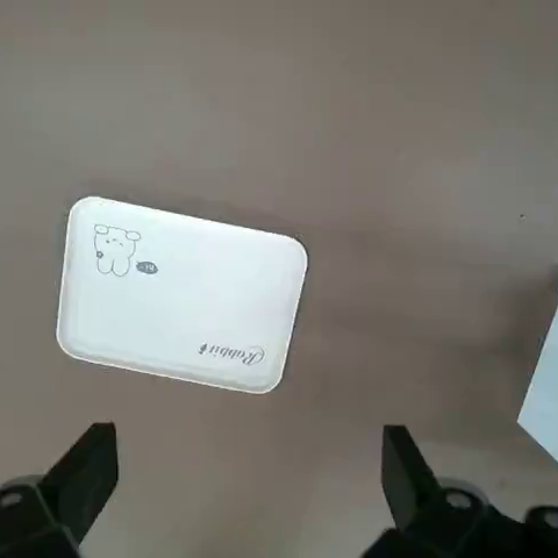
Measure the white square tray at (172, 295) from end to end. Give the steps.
Real size ≈ 31.1 cm
Endpoints: (63, 273), (293, 320)
Size in the image = √((293 - 63)² + (320 - 273)²) = 235 px
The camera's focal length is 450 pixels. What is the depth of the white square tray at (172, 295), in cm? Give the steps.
Depth = focal length × real size / size in the image = 450 × 31.1 / 235 = 59.6 cm
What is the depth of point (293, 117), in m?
0.552
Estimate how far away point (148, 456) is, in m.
0.654
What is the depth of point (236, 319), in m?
0.606
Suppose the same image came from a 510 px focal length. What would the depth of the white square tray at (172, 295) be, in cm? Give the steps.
Depth = focal length × real size / size in the image = 510 × 31.1 / 235 = 67.5 cm
